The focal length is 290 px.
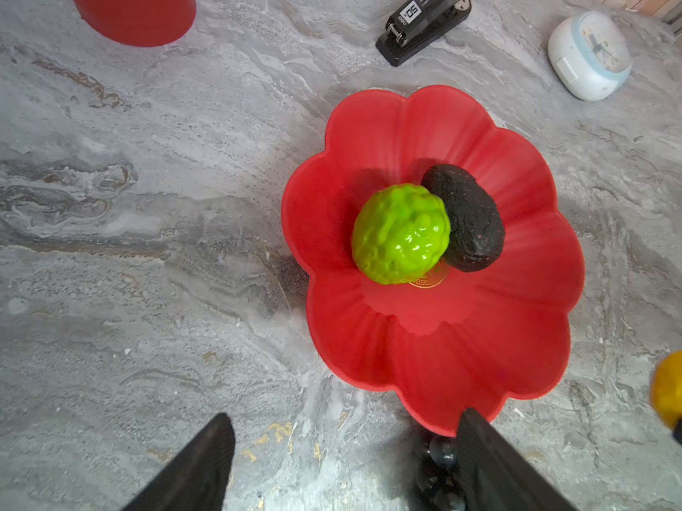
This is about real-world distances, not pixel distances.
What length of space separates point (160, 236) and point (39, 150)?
0.098 m

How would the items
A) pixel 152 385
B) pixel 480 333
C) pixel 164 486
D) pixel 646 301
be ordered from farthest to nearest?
1. pixel 646 301
2. pixel 480 333
3. pixel 152 385
4. pixel 164 486

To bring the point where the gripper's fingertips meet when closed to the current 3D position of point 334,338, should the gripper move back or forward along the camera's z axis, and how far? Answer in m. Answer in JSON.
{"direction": "forward", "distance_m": 0.091}

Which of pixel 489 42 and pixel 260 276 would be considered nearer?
pixel 260 276

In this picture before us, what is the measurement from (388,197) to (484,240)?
0.082m

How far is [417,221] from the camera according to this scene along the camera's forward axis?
7.21 inches

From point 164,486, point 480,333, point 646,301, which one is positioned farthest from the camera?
point 646,301

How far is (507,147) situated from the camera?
255 mm

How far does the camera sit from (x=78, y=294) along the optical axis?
193mm

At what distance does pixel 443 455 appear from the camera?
18.1cm

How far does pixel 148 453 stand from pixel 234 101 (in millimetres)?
253

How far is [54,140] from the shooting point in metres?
0.210

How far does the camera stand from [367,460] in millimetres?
212

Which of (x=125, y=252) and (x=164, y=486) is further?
(x=125, y=252)

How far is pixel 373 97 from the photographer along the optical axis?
8.71 inches

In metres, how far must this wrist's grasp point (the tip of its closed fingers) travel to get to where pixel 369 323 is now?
0.131

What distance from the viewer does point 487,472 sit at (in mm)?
73

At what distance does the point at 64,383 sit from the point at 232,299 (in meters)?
0.108

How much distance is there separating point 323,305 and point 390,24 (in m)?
0.260

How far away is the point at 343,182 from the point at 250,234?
8.3 centimetres

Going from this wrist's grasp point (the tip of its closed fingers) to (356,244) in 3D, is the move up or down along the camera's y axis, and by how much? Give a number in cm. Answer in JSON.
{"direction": "up", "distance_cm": 6.0}

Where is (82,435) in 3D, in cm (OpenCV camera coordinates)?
(-15.9, 10.4, 17.7)

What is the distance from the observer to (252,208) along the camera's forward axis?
23.4 cm

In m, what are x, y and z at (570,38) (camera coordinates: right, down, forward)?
(0.273, -0.241, 0.342)

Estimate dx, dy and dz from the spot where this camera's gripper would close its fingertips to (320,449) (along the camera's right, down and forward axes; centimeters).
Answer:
(-1.5, 7.9, 11.4)

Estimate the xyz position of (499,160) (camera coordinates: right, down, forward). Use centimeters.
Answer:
(14.4, -8.1, 26.0)

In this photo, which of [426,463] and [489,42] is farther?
[489,42]
